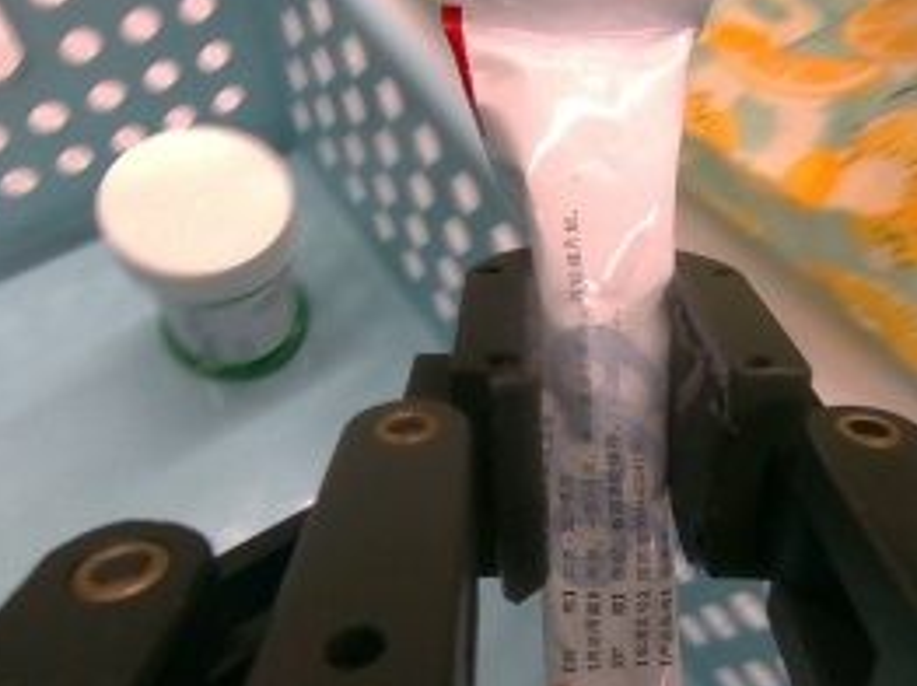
The white-lidded jar and the white tube differ in depth, and the closer of them is the white tube.
The white-lidded jar is approximately 0.04 meters in width.
A ruler laid along the white-lidded jar would read about 0.06 meters.
In the real scene, the white tube at [603, 162] and the white-lidded jar at [197, 232] are separated by 0.11 meters, point to point.
